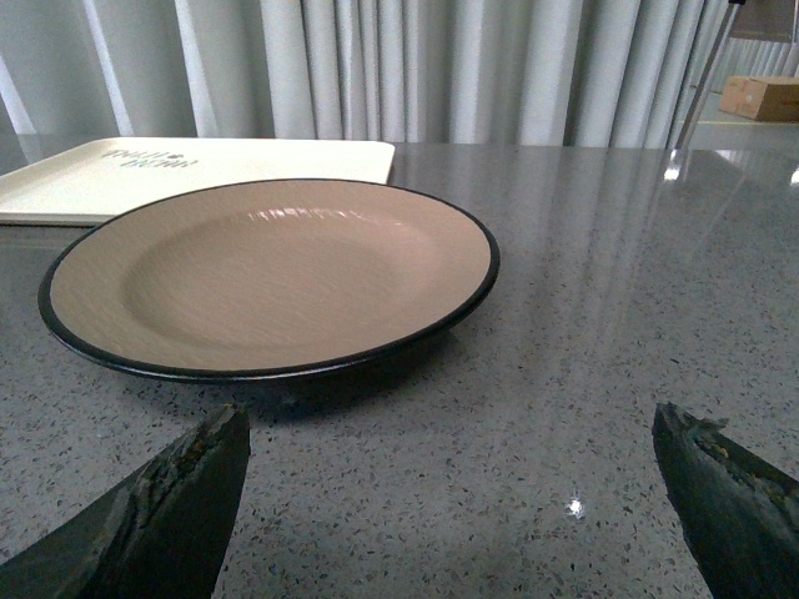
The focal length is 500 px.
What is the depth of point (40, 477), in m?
0.191
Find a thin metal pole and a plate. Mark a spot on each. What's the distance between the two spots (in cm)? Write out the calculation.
Thin metal pole: pixel (689, 127), depth ~ 66.5 cm
Plate: pixel (292, 277), depth ~ 29.2 cm
Difference in the image plane ~ 50.6 cm
Depth difference = 66.5 - 29.2 = 37.3 cm
Total distance = sqrt(difference in the image plane**2 + depth difference**2) = sqrt(50.6**2 + 37.3**2) = 62.9 cm
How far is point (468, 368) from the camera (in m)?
0.249
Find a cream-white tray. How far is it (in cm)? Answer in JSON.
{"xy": [101, 180], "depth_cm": 51.8}
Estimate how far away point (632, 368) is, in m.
0.251
